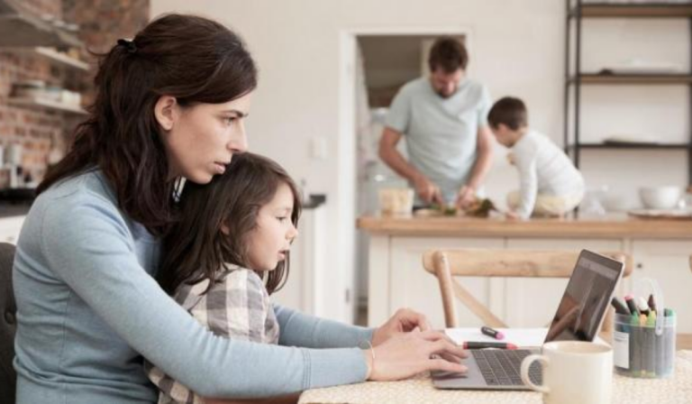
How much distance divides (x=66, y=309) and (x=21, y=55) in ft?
13.3

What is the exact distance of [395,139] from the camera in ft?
13.8

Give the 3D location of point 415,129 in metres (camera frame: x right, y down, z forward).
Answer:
(0.35, -0.36, 4.21)

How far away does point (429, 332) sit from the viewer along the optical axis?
4.14 feet

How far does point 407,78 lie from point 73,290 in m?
7.61

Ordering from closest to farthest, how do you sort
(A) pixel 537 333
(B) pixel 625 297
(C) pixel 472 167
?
(B) pixel 625 297, (A) pixel 537 333, (C) pixel 472 167

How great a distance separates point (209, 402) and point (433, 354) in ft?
1.14

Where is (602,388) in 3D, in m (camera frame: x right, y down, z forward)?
(0.30, 0.22, 1.00)

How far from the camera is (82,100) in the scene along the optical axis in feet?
18.0

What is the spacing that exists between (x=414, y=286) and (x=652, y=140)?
99.7 inches

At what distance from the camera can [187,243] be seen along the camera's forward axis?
136 centimetres

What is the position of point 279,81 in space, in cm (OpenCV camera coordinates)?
(-42, -75, 526)

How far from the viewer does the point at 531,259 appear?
6.57 feet

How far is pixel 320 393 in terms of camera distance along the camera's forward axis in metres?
1.12

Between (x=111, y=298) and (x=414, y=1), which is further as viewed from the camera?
(x=414, y=1)

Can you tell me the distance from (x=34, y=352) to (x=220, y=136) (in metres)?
0.42

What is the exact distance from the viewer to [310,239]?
15.5 feet

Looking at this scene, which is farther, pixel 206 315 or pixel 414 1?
pixel 414 1

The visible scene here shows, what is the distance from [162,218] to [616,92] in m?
4.32

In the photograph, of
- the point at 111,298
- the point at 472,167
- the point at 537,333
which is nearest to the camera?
the point at 111,298

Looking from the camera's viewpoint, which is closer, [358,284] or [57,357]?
[57,357]

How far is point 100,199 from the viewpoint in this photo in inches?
46.4

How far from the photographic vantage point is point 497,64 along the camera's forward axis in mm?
5137
